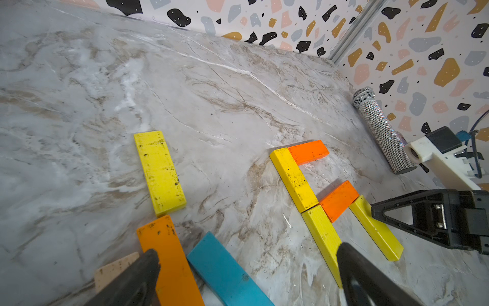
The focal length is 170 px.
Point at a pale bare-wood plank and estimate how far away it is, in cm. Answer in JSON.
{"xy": [113, 270], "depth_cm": 12.9}
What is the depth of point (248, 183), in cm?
22.9
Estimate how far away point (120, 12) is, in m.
0.330
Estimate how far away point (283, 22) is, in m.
0.475
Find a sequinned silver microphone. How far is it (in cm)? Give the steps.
Position in the image: (383, 132)
Opposite edges: (358, 90), (406, 172)
Apparent size = √((406 − 358)² + (172 − 90)²) = 95 px
True size ≈ 21.7 cm
Depth = focal length × true size ÷ apparent size = 170 × 21.7 ÷ 95 = 38.8 cm
